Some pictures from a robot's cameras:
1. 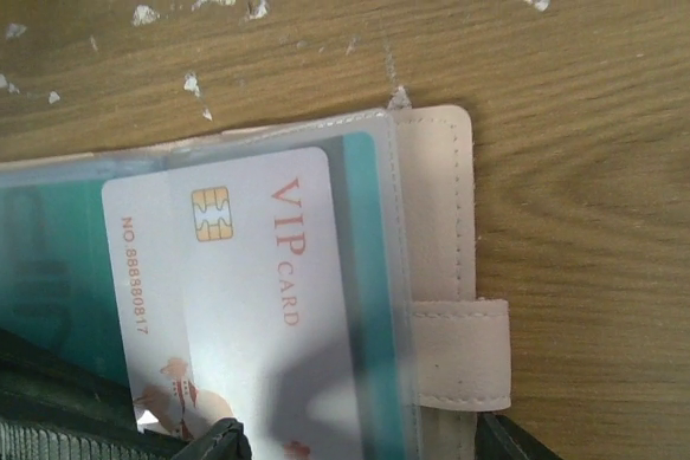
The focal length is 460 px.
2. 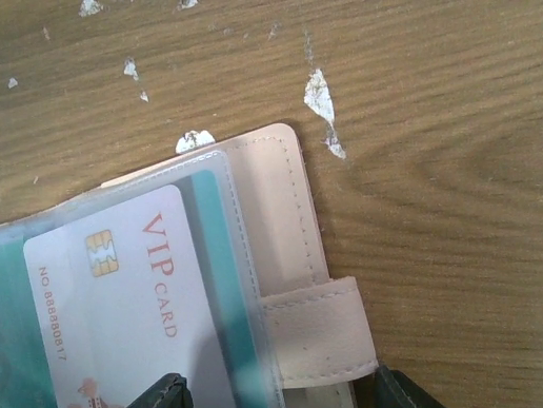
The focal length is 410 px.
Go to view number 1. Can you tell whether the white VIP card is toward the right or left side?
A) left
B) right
A
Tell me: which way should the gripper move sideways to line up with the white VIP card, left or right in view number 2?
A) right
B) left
B
